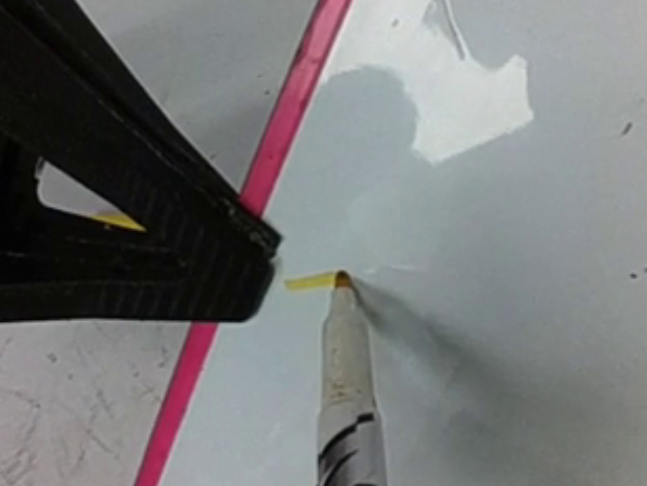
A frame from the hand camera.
[request] How far is point (409,384) from where the picture was taken? Tell me briefly.
[reply] Depth: 13.5 cm.
[request] Along the viewing direction, how far away is point (317,93)? Tell me briefly.
[reply] Around 12.0 cm.
[request] Can you see whether point (287,1) or point (467,384) is farther from the camera? Tell me briefly.
[reply] Point (287,1) is the farther one.
[request] What's the distance from my viewpoint to point (271,399)? Tell me briefly.
[reply] It's roughly 14.6 cm from the lens.
[request] how far away is point (467,384) from point (409,384)
Tell me briefly.
[reply] That's roughly 1.1 cm.
[request] Can you measure point (204,264) to point (493,428)? Tell me briefly.
[reply] roughly 6.3 cm
[request] What's the depth of point (493,428) in this frame? Tell me briefly.
[reply] 13.2 cm or so.
